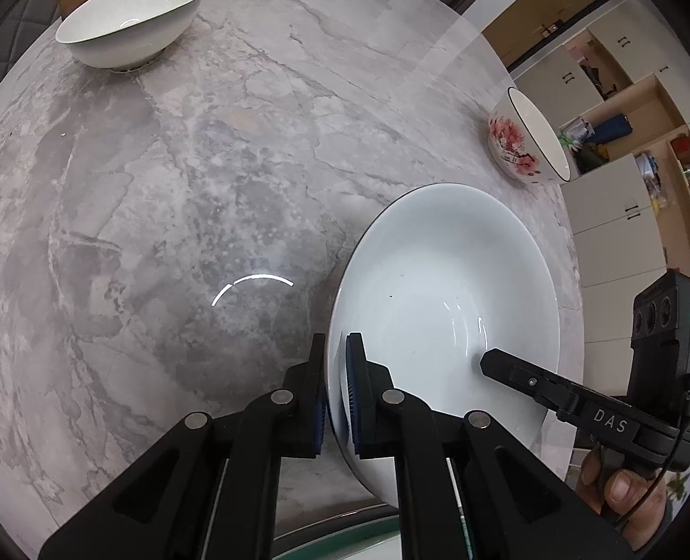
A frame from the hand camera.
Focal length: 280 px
The distance of the surface at (505, 282) from the surface at (145, 213) is about 22.8 centimeters.
From the lens, the surface at (145, 213) is about 12.0 centimeters away.
Seen from the camera, the surface at (505, 282) lies at a depth of 17.1 centimeters.
In this image, the depth of the surface at (370, 500) is roughly 14.8 centimeters.
The surface at (165, 192) lies at roughly 12.6 centimeters from the camera.
The camera is separated from the surface at (423, 123) by 22.1 centimeters.
In camera coordinates, the surface at (481, 450) has a depth of 5.5 centimeters.
